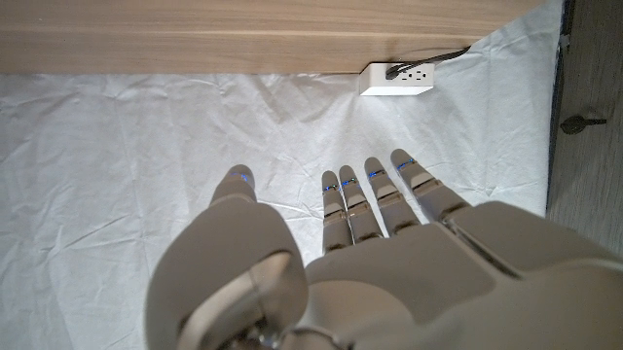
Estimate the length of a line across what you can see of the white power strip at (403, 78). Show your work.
Actual size ≈ 14.8 cm
Endpoints: (359, 78), (432, 78)
Size in pixels = 432 - 359 = 73 px
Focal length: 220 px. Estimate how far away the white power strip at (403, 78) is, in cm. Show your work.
Distance from the camera = focal length × actual size / size in pixels = 220 × 14.8 / 73 = 44.6 cm
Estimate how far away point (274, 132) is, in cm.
49.6
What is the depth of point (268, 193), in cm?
50.8
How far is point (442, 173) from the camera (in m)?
0.523
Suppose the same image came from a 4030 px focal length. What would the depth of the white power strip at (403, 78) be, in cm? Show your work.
Distance from the camera = focal length × actual size / size in pixels = 4030 × 14.8 / 73 = 817.0 cm
